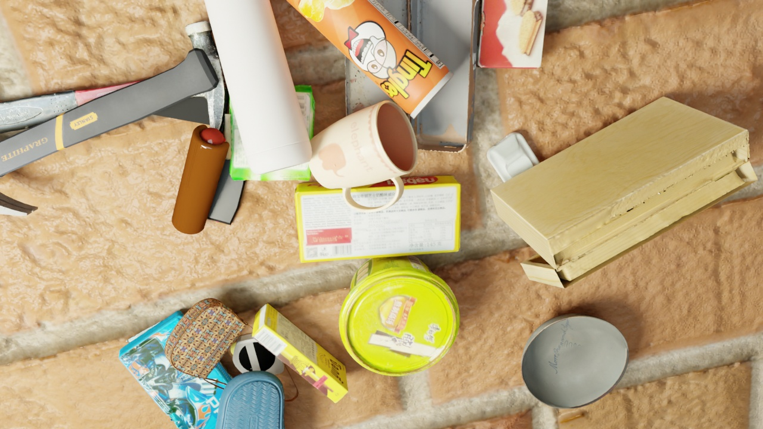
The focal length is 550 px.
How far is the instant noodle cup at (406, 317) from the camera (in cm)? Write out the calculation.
Edges: (339, 316), (459, 316)
Real size ≈ 15.2 cm
Size in the image = 459 - 339 = 120 px
Distance = focal length · real size / size in the image = 550 · 15.2 / 120 = 69.7 cm
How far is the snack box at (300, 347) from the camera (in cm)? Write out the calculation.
Edges: (255, 316), (347, 391)
Real size ≈ 15.7 cm
Size in the image = √((347 - 255)² + (391 - 316)²) = 119 px
Distance = focal length · real size / size in the image = 550 · 15.7 / 119 = 72.6 cm
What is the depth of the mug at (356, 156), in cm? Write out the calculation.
Edges: (374, 104), (374, 211)
Real size ≈ 11.9 cm
Size in the image = 211 - 104 = 107 px
Distance = focal length · real size / size in the image = 550 · 11.9 / 107 = 61.2 cm
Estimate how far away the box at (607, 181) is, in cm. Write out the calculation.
Edges: (521, 265), (748, 142)
Real size ≈ 30.0 cm
Size in the image = √((748 - 521)² + (265 - 142)²) = 258 px
Distance = focal length · real size / size in the image = 550 · 30.0 / 258 = 64.0 cm
